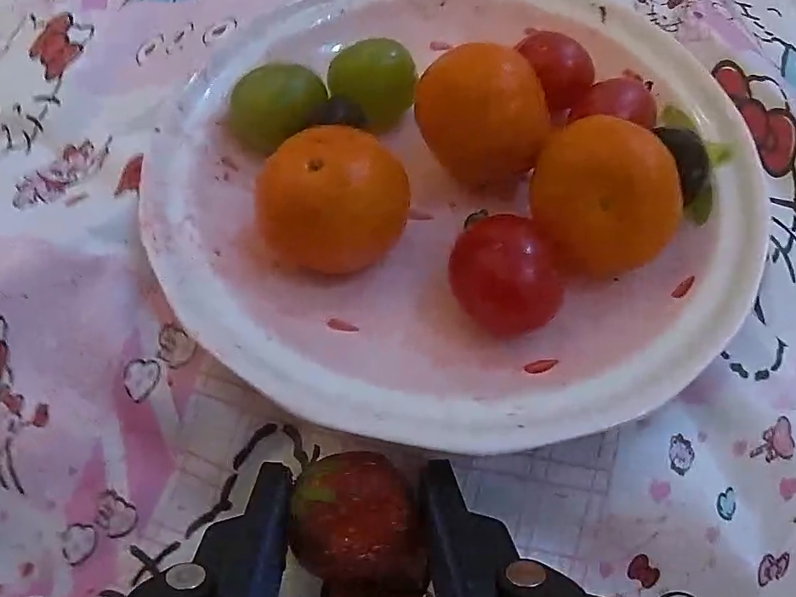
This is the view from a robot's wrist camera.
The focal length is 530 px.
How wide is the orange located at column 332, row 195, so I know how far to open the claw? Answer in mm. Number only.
43
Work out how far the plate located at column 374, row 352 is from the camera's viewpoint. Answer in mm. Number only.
139
